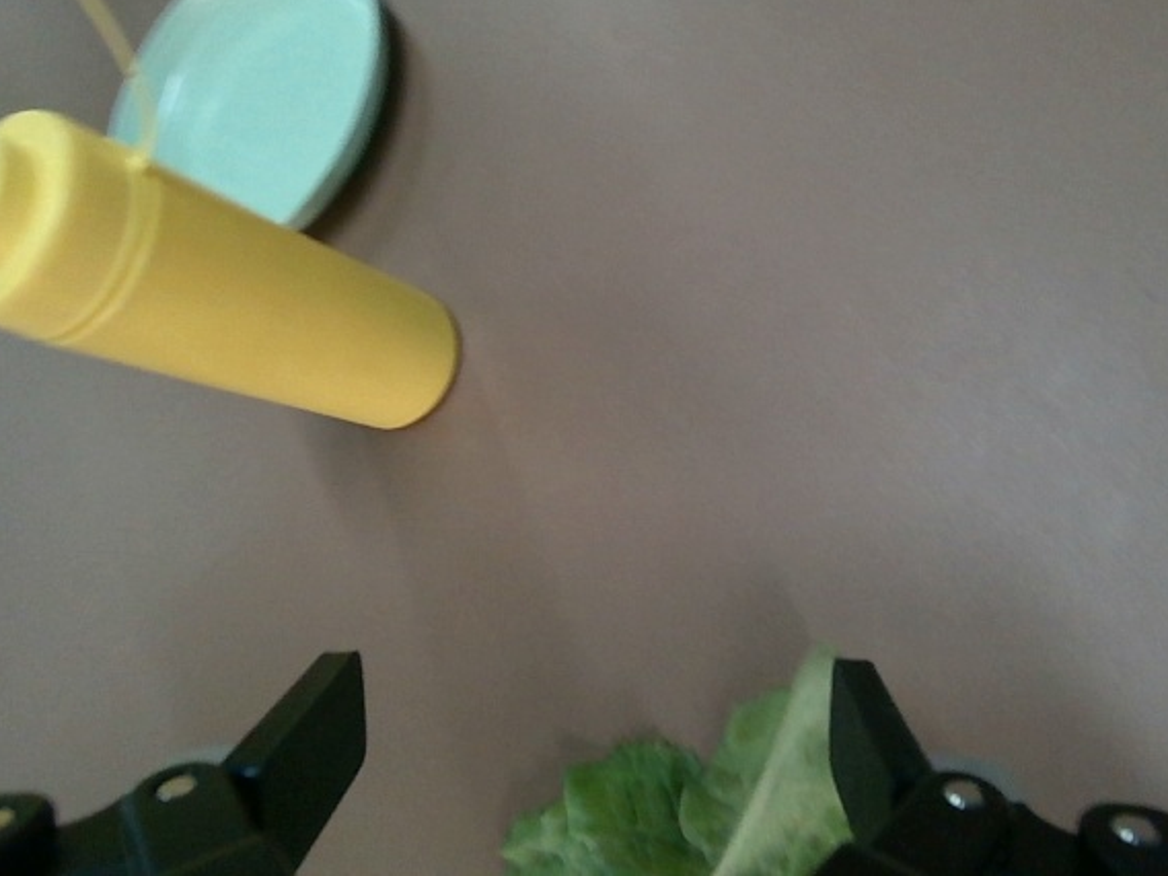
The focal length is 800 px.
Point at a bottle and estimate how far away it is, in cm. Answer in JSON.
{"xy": [124, 264], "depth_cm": 21.4}
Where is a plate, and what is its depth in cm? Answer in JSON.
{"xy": [266, 58], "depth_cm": 44.0}
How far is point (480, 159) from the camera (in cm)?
36.8
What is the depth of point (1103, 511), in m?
0.233
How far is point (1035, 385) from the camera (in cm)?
24.9
